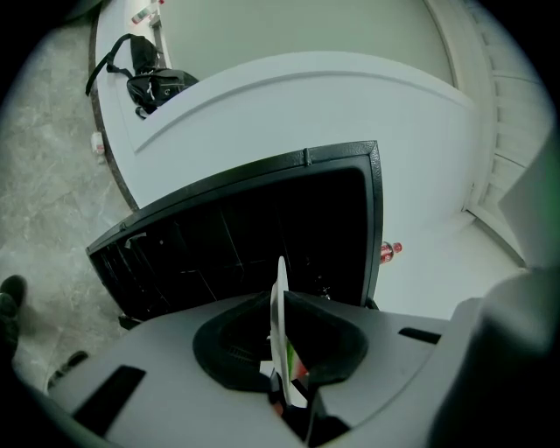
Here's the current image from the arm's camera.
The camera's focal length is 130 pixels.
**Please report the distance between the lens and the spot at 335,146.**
14.1cm.

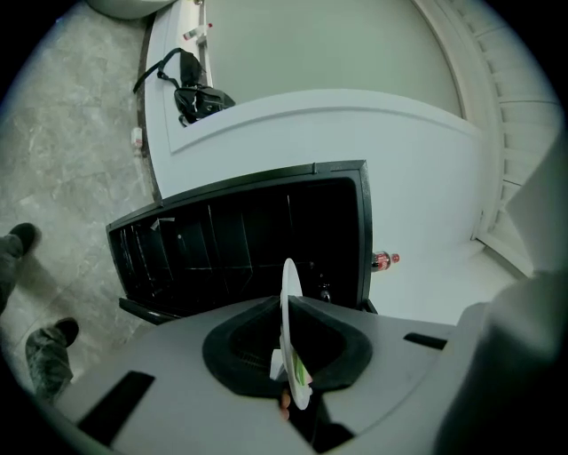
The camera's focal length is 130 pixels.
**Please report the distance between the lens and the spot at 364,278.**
24.3cm.

